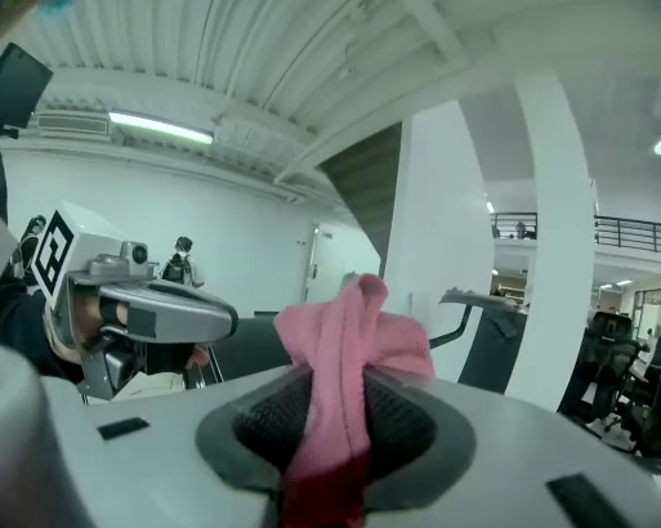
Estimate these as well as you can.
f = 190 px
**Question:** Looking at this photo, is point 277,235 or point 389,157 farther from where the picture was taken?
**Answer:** point 277,235

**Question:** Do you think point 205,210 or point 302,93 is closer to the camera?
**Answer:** point 302,93

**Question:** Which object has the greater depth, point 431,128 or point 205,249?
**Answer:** point 205,249

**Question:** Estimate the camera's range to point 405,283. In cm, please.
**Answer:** 139

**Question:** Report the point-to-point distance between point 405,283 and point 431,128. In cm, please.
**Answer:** 151

